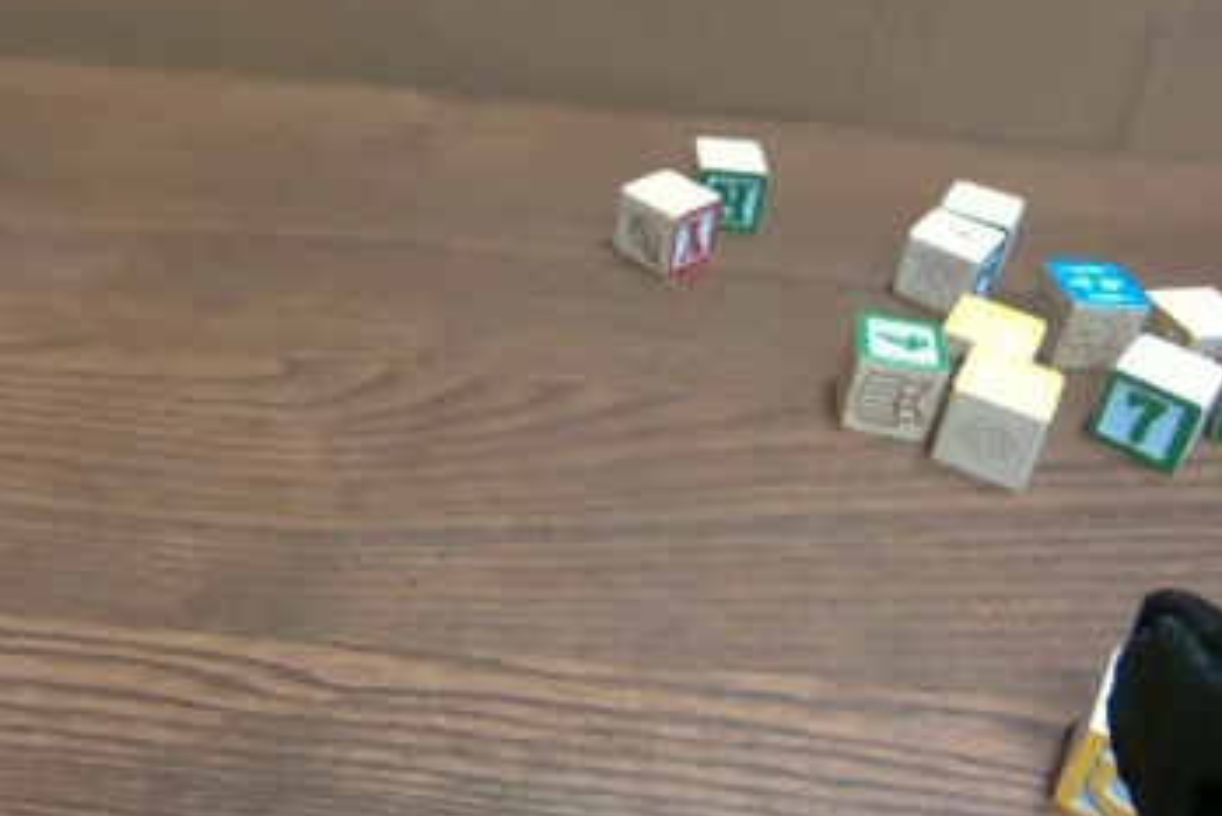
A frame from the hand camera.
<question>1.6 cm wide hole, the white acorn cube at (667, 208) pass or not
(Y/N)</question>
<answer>N</answer>
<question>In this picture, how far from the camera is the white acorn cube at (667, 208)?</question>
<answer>about 460 mm</answer>
